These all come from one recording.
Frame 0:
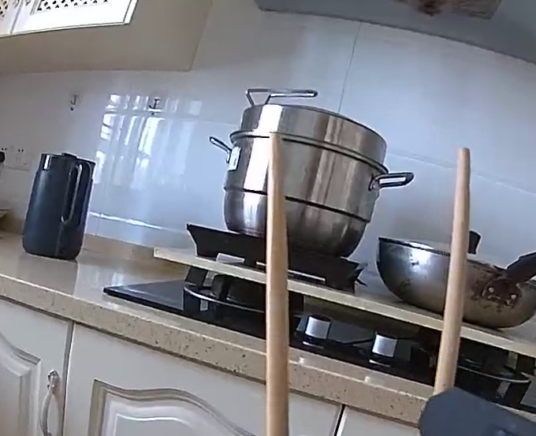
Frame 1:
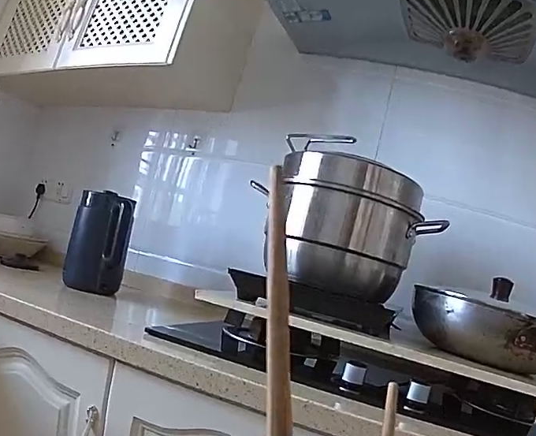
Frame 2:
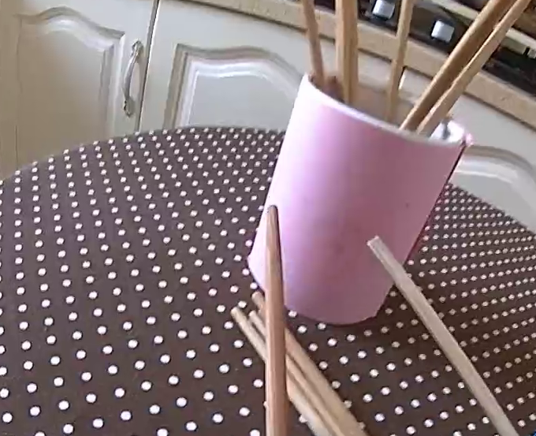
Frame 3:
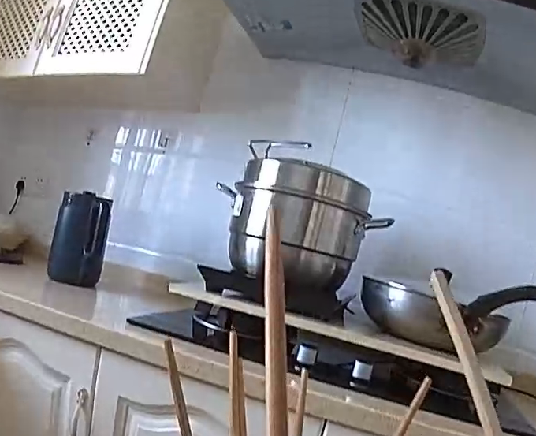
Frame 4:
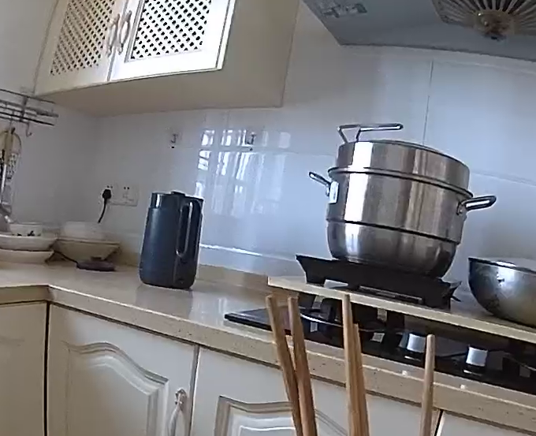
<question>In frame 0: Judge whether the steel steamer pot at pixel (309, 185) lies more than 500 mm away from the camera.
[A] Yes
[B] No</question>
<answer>[A]</answer>
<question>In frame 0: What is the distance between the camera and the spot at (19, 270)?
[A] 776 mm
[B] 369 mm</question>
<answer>[A]</answer>
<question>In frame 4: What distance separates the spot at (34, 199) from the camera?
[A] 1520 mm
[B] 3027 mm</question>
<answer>[A]</answer>
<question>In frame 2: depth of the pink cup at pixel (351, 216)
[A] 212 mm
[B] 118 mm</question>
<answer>[A]</answer>
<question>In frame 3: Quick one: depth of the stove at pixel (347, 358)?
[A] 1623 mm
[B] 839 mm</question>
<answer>[B]</answer>
